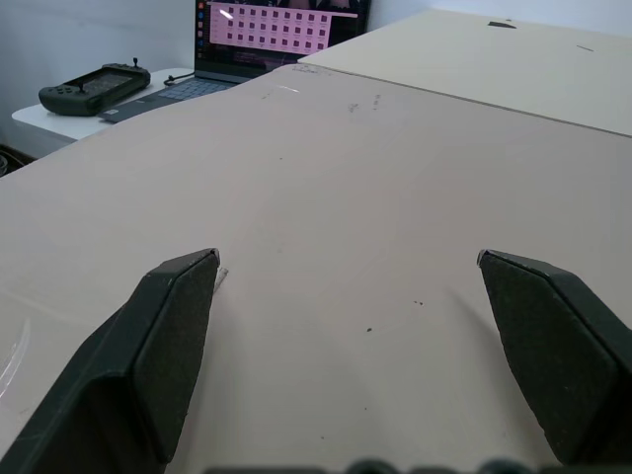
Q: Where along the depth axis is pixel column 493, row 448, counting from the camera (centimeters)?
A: Around 8.6cm.
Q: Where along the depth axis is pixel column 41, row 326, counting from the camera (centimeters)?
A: Around 10.2cm.
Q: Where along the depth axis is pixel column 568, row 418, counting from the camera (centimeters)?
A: Around 6.7cm.
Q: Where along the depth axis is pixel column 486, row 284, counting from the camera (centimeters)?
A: Around 10.1cm.
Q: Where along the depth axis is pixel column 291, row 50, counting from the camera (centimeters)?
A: Around 73.2cm.
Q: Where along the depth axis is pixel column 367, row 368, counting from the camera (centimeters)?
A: Around 10.1cm.
